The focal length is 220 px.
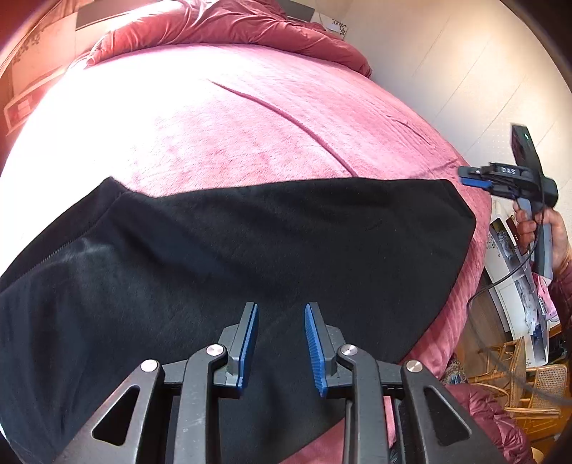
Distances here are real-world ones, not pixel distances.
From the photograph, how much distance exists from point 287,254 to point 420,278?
154 mm

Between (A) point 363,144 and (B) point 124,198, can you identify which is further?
(A) point 363,144

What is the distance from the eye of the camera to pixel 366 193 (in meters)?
0.23

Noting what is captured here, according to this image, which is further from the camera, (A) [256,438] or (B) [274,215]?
(B) [274,215]

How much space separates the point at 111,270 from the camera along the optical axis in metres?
0.12

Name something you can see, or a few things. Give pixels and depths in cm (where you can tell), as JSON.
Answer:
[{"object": "crumpled red duvet", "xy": [228, 28]}, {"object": "pink blanket", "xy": [250, 118], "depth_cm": 26.1}]

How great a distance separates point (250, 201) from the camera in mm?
179

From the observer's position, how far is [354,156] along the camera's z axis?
0.29 m

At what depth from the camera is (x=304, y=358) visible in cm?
14.1

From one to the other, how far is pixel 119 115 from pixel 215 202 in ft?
0.76

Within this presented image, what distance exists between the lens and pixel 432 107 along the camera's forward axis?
1147mm

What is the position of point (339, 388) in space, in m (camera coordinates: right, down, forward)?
(0.020, 0.048, 0.064)

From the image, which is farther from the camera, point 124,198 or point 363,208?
point 363,208

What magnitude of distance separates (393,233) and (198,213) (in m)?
0.20

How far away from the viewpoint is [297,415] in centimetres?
11.6

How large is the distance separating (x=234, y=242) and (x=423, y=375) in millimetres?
144

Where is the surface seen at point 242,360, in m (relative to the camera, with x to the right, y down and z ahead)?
(-0.014, 0.041, 0.073)

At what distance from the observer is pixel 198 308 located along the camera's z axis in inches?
5.31
